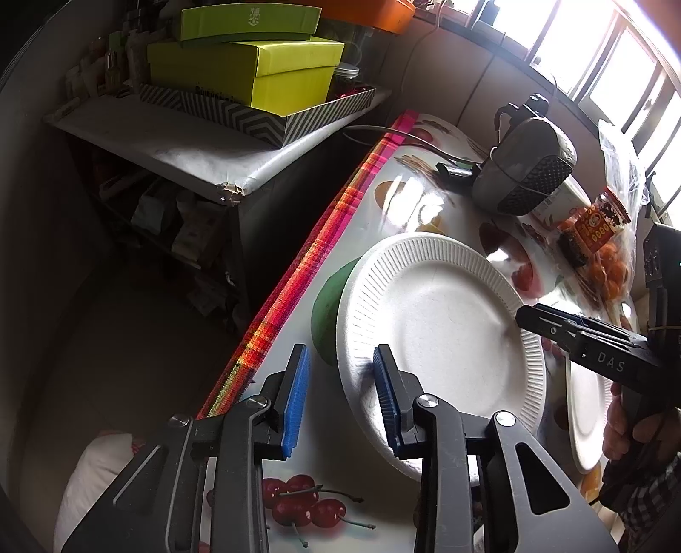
### Give me the range from the camera to the surface at (440, 359). (in cm) No need to be exact.
15

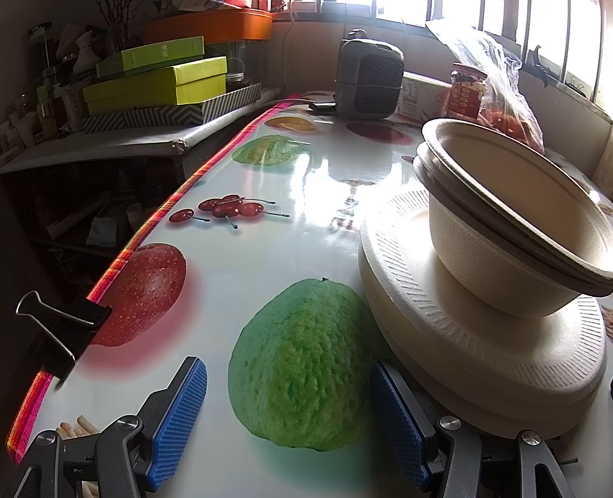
### Give me the range from the camera to the surface at (312, 303). (in cm) No need to be exact.
15

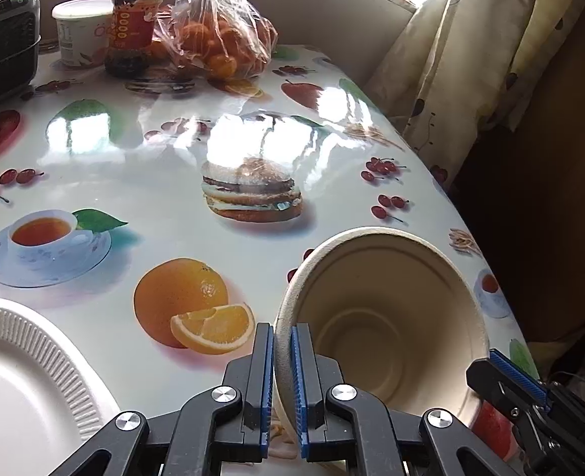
### Give me the range from the camera to the surface at (246, 442). (in cm) No need to be exact.
6

